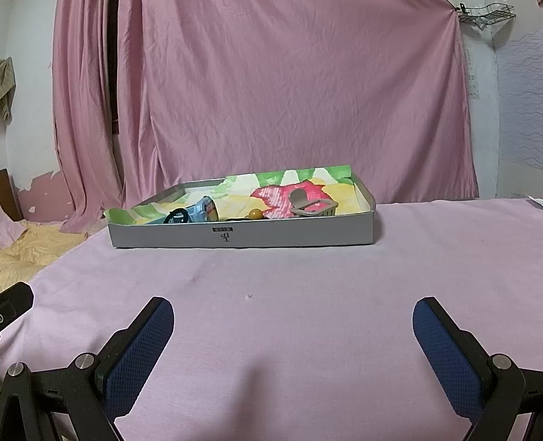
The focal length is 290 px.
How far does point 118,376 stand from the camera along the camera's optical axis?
65 millimetres

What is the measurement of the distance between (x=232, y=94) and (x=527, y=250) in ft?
3.624

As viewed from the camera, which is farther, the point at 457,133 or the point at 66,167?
the point at 66,167

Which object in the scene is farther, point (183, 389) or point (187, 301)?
point (187, 301)

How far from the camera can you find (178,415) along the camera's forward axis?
0.397 ft

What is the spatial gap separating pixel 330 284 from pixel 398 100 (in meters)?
1.034

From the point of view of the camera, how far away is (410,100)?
976mm

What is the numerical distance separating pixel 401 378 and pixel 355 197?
337 mm

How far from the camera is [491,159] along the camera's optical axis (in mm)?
1057

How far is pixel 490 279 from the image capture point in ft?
0.632

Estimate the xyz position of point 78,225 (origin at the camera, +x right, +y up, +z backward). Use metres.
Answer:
(-1.212, -0.032, -1.496)

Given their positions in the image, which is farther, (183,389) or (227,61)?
(227,61)

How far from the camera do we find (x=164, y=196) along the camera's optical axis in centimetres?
51.2

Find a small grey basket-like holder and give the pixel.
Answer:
(314, 206)

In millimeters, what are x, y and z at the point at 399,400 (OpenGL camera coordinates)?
(64, -94, -116)

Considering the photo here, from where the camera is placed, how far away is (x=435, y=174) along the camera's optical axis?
1039 millimetres

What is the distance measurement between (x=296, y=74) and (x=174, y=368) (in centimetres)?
111.8

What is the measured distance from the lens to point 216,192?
54.4 centimetres
